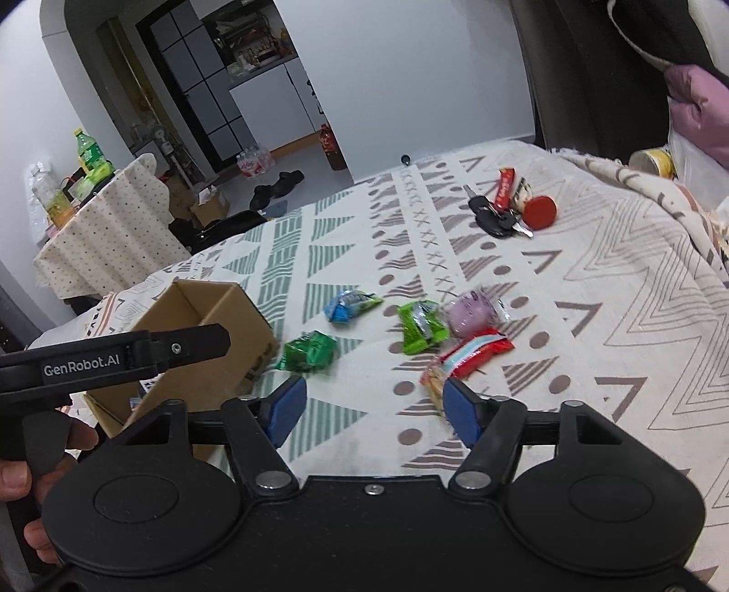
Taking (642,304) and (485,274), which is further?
(485,274)

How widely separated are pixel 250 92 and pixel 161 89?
1.181 m

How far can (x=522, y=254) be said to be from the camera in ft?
1.106

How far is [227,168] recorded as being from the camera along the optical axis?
3.029 meters

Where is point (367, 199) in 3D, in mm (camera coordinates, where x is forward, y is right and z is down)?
(544, -8, -164)

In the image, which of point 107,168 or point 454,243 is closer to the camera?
point 454,243

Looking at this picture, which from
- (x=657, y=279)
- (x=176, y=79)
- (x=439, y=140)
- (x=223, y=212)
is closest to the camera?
(x=657, y=279)

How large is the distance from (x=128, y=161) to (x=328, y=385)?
195.8 centimetres

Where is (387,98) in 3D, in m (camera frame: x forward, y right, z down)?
(1.264, 0.063, -0.856)

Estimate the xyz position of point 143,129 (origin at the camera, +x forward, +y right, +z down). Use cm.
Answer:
(234.4, -214.9, -159.6)

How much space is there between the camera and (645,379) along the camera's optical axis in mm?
192

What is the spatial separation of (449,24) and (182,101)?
2.733 m

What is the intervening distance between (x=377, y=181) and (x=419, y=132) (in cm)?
99.1

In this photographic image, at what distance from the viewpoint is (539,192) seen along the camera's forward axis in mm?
376

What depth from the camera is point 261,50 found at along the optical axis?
2.151 metres

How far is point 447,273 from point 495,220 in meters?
0.096

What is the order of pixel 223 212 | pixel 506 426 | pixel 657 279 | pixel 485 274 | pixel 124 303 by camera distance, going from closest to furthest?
1. pixel 506 426
2. pixel 657 279
3. pixel 485 274
4. pixel 124 303
5. pixel 223 212

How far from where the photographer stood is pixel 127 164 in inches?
56.62

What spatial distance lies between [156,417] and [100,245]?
1.024m

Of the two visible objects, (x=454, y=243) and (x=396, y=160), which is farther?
(x=396, y=160)

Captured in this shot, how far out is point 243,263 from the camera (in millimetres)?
562

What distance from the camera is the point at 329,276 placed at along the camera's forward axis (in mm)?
434

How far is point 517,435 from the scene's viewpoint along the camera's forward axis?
2.84 inches
